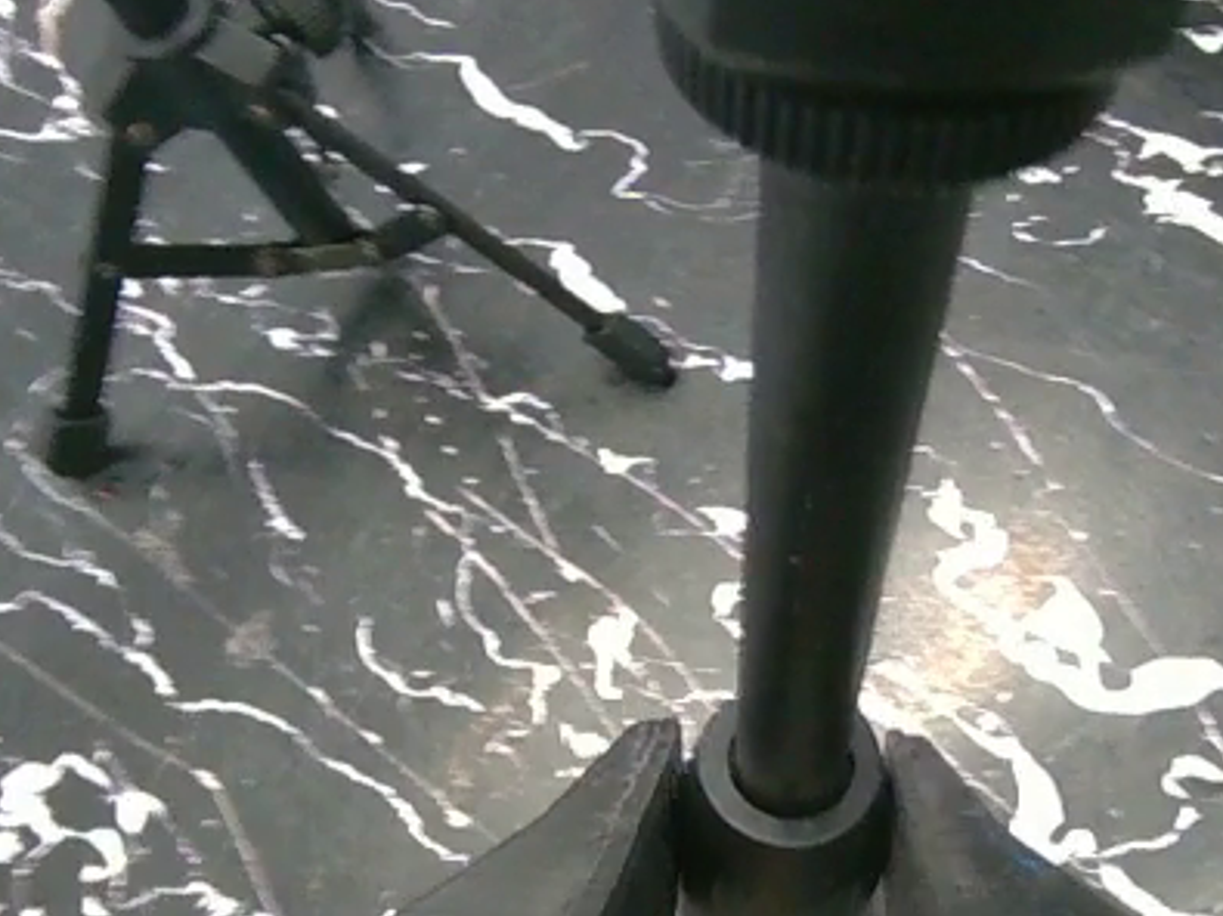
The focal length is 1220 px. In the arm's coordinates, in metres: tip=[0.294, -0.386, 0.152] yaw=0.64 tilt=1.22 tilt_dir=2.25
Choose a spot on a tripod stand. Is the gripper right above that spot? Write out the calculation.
Tripod stand: at (212, 57)
Spot straight below the gripper: (782, 758)
Error right in the image ≈ -0.121 m
Error up in the image ≈ 0.155 m
Image right, in the arm's axes = (cos(yaw), sin(yaw)) = (cos(0.64), sin(0.64)) = (0.802, 0.597)
Image up, in the arm's axes = (-sin(yaw), cos(yaw)) = (-0.597, 0.802)
Move = error right * image right + error up * image up = -0.121 * (0.802, 0.597) + 0.155 * (-0.597, 0.802) = (-0.190, 0.052) m
Goal = tip + move = (0.294, -0.386) + (-0.190, 0.052) = (0.104, -0.334) m
Distance to move = sqrt((-0.190)^2 + 0.052^2) = 0.197 m
Lined up (within 0.02 m)? 0.197 >= 0.02, so no
